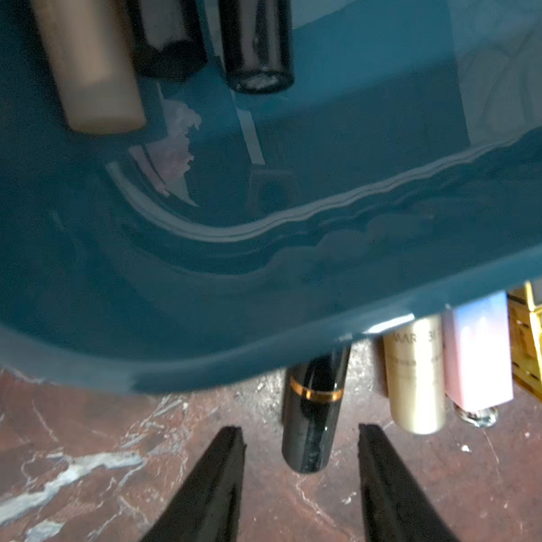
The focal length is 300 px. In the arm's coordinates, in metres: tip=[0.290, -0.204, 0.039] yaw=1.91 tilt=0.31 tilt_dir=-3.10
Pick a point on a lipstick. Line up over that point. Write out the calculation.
Lipstick: at (315, 379)
Going straight down, the gripper lands at: (297, 414)
Gap right in the image ≈ 0.007 m
Gap up in the image ≈ 0.013 m
Image right, in the arm's axes = (cos(yaw), sin(yaw)) = (cos(1.91), sin(1.91)) = (-0.333, 0.943)
Image up, in the arm's axes = (-sin(yaw), cos(yaw)) = (-0.943, -0.333)
Move = gap right × image right + gap up × image up = 0.007 × (-0.333, 0.943) + 0.013 × (-0.943, -0.333) = (-0.015, 0.002) m
New position = tip + move = (0.290, -0.204) + (-0.015, 0.002) = (0.275, -0.202) m
Distance to move = √((-0.015)² + 0.002²) = 0.015 m
Already lined up (within 0.02 m)? 0.015 < 0.02, so yes
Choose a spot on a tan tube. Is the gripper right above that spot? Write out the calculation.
Tan tube: at (81, 27)
Going straight down, the gripper lands at: (297, 414)
Gap right in the image ≈ -0.056 m
Gap up in the image ≈ 0.110 m
Image right, in the arm's axes = (cos(yaw), sin(yaw)) = (cos(1.91), sin(1.91)) = (-0.333, 0.943)
Image up, in the arm's axes = (-sin(yaw), cos(yaw)) = (-0.943, -0.333)
Move = gap right × image right + gap up × image up = -0.056 × (-0.333, 0.943) + 0.110 × (-0.943, -0.333) = (-0.085, -0.089) m
New position = tip + move = (0.290, -0.204) + (-0.085, -0.089) = (0.205, -0.293) m
Distance to move = √((-0.085)² + (-0.089)²) = 0.123 m
Lined up (within 0.02 m)? 0.123 ≥ 0.02, so no
